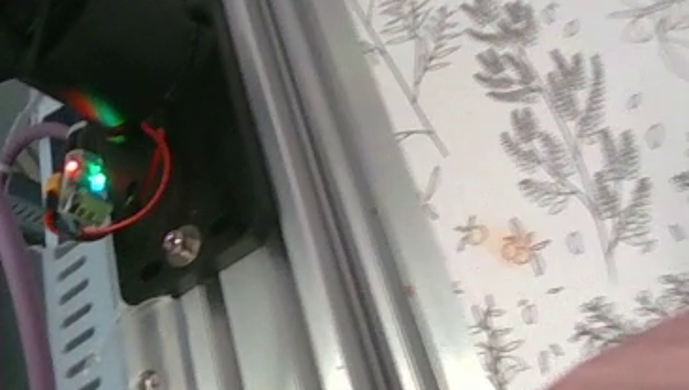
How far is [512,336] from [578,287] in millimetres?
23

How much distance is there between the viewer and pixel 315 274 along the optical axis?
0.880ft

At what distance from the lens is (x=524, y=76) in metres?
0.255

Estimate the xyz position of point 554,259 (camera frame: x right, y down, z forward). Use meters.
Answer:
(0.059, 0.018, 0.228)

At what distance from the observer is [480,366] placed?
22.8 cm

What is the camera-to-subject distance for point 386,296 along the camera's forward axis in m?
0.254

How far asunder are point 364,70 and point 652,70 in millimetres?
102

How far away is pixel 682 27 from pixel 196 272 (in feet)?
0.578

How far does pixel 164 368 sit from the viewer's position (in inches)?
11.39

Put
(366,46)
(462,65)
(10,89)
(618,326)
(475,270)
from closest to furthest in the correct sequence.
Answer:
(618,326)
(475,270)
(462,65)
(366,46)
(10,89)

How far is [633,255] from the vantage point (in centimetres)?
21.5

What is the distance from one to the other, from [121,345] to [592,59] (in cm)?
19.7

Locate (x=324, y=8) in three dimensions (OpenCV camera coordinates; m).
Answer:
(-0.008, -0.072, 0.317)

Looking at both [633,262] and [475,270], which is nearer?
[633,262]

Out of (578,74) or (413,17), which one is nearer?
(578,74)

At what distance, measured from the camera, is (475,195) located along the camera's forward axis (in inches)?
9.83

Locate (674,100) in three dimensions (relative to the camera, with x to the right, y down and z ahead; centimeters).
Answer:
(9.2, -2.6, 22.5)

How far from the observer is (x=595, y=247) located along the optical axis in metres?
0.223

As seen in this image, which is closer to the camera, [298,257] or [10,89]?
[298,257]

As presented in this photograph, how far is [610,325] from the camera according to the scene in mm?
212

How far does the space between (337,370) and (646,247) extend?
0.099 m

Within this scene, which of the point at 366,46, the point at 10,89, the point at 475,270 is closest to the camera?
the point at 475,270

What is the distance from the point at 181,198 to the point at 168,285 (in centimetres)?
3.2
